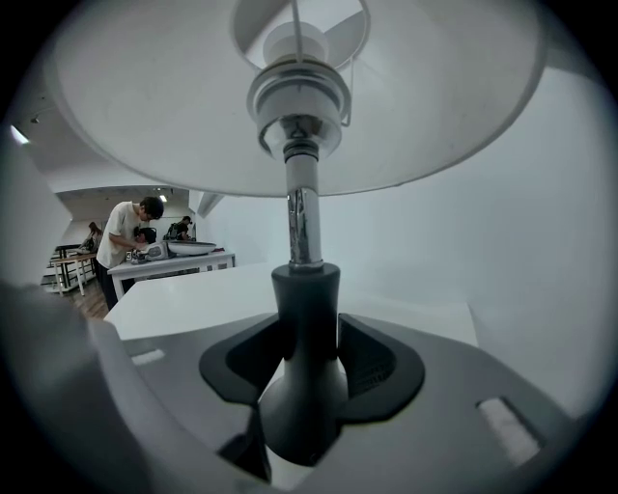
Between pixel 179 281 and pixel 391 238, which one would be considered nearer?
pixel 391 238

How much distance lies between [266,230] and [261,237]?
7.9 centimetres

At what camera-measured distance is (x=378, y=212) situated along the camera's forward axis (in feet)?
1.03

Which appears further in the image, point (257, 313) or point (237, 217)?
point (237, 217)

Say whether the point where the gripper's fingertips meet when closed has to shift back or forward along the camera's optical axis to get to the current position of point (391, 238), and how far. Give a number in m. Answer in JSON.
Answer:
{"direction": "forward", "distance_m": 0.191}

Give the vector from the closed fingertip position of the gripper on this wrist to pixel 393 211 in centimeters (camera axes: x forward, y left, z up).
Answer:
(18.3, -18.5, 12.1)

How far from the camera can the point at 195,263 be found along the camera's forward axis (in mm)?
942

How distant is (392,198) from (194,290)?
0.58 metres

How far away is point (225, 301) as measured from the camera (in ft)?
1.01

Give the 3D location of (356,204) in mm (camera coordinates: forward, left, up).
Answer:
(351, -114, 98)

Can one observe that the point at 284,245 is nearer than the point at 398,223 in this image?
No

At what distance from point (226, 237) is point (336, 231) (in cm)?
125.2

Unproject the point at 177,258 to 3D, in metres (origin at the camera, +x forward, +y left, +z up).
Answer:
(0.971, 1.137, -0.128)

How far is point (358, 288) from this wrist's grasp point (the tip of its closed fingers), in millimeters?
292

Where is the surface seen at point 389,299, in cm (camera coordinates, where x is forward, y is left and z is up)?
(29.7, -17.8, -12.9)

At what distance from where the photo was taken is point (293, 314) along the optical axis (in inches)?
2.92

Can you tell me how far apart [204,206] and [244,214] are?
6.737ft

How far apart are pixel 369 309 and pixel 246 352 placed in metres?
0.27

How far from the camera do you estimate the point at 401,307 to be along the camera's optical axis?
257mm

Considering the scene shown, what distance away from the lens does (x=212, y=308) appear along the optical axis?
27.2cm

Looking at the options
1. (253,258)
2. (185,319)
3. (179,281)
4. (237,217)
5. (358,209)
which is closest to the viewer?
(185,319)

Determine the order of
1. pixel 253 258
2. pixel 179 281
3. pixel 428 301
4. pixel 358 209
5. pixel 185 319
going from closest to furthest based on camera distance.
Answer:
pixel 185 319
pixel 428 301
pixel 358 209
pixel 179 281
pixel 253 258

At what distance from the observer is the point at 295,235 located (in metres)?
0.08

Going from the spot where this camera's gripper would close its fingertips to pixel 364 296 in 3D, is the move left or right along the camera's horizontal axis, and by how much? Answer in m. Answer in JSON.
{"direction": "right", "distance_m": 0.135}

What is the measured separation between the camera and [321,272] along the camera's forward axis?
0.08 meters

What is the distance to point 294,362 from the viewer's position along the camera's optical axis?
7.9 cm
